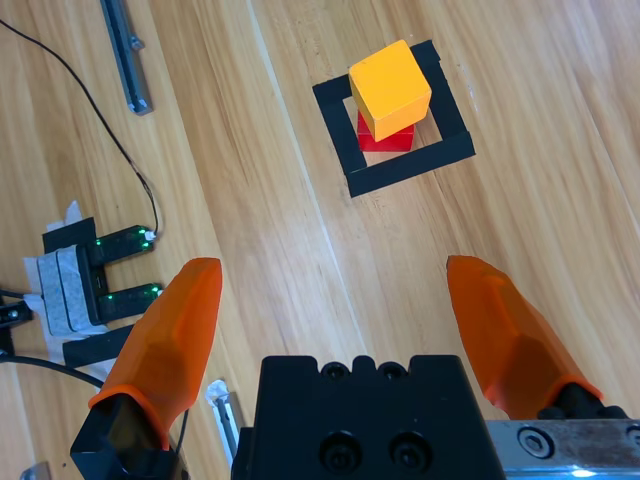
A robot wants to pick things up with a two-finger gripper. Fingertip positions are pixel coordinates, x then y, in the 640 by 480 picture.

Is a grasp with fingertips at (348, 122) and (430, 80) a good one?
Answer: Yes

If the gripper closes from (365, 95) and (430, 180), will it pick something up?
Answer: No

